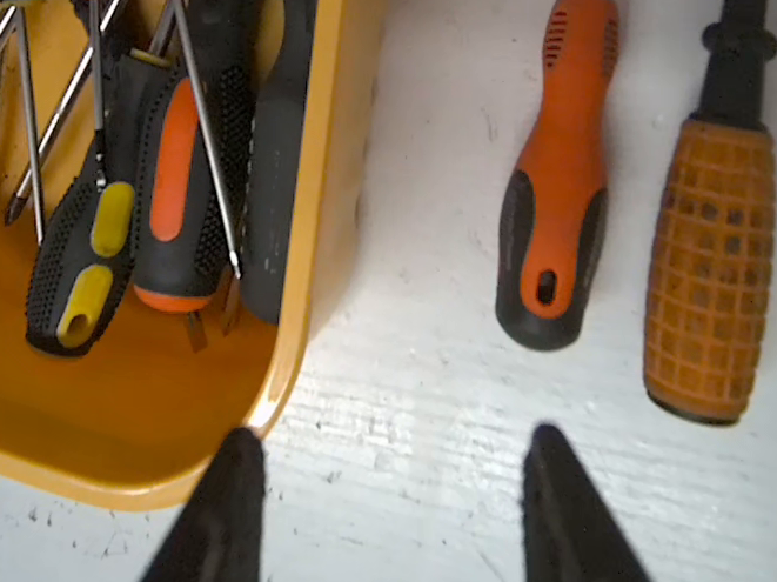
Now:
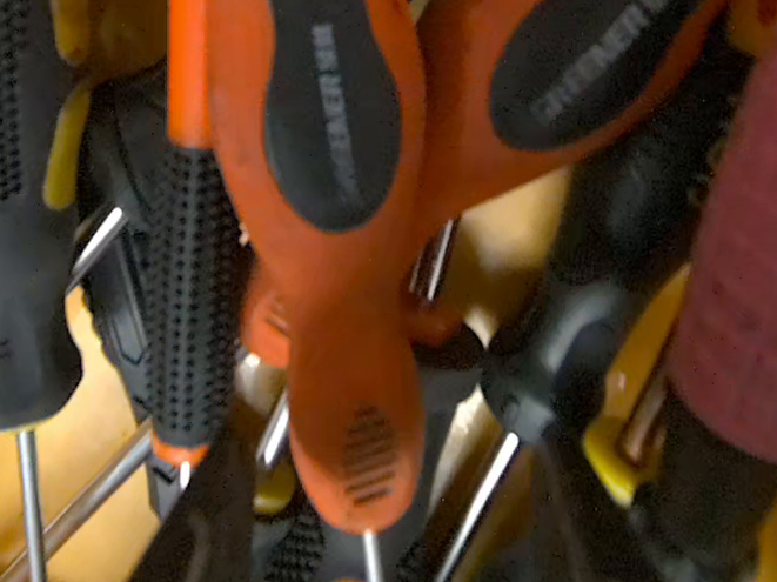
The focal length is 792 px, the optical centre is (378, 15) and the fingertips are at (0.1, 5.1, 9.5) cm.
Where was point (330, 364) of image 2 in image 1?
out of view
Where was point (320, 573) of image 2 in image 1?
[173, 85]
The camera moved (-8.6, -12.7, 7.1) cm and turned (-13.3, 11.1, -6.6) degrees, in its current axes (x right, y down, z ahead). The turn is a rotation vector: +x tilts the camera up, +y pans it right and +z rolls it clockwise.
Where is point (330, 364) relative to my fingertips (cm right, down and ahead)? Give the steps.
In image 1: out of view, so can't triangulate
Depth by eye ≈ 10.1 cm
Right of the camera ≈ -0.6 cm
Down from the camera ≈ 4.1 cm
Offset = (right, down, depth) − fingertips = (-0.6, 4.1, 10.1) − (0.1, 5.1, 9.5) = (-0.7, -1.0, 0.6) cm
If I closed now, would that point be between the fingertips? maybe
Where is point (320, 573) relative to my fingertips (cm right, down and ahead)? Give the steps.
In image 1: (173, 85)
Lens distortion: small
Without the rotation = (173, 85) rotated by (13.3, -11.1, 6.6) degrees = (-2, -137)
Parallax in y = -137 − 573 = -710 px
Pixels from centre = -137 − 15 = -152 px
Depth = (focal length × move down − pixels from centre × move ahead) / parallax = (792 × (-12.7) − (-152) × 7.1) / (-710) = (-10058.4 − (-1079.2)) / (-710) = -8979.2 / (-710) = 12.6 cm
Right of the camera ≈ -0.9 cm
Down from the camera ≈ 8.3 cm
Offset = (right, down, depth) − fingertips = (-0.9, 8.3, 12.6) − (0.1, 5.1, 9.5) = (-1.0, 3.2, 3.1) cm
If I closed now, would that point be between the fingertips? no
